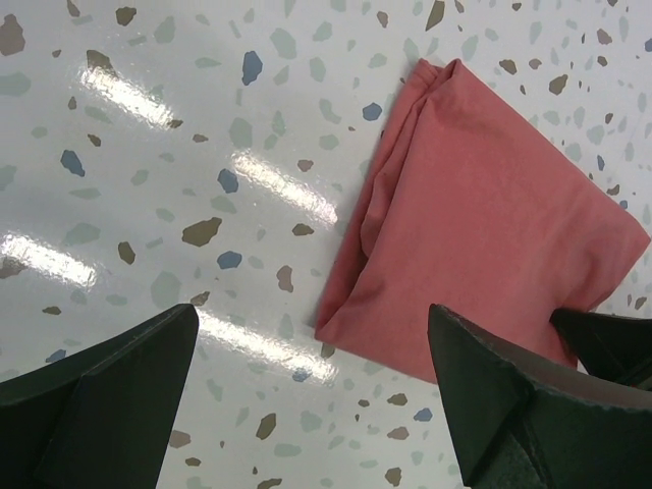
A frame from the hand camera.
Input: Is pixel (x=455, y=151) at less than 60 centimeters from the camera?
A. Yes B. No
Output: A. Yes
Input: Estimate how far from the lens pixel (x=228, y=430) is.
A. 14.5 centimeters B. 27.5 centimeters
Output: B. 27.5 centimeters
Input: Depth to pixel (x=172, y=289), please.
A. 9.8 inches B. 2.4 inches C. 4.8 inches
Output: A. 9.8 inches
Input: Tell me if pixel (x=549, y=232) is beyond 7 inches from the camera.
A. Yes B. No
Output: A. Yes
